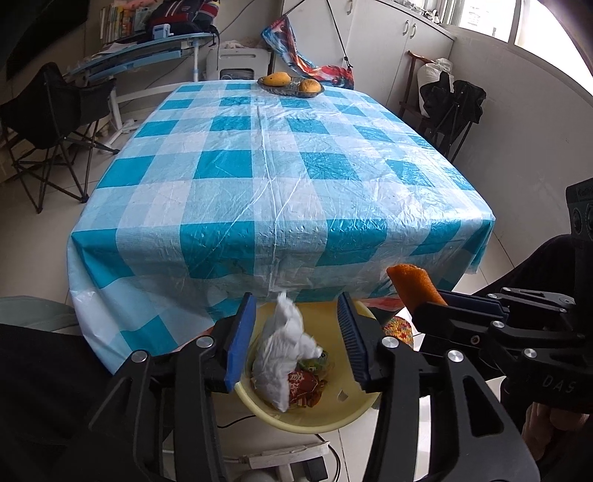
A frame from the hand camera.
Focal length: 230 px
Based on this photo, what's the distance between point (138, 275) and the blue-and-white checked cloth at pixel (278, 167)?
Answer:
About 0.164 meters apart.
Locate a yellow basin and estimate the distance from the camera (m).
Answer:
(326, 419), 0.234 meters
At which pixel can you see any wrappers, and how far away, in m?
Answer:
(306, 386), 0.374 meters
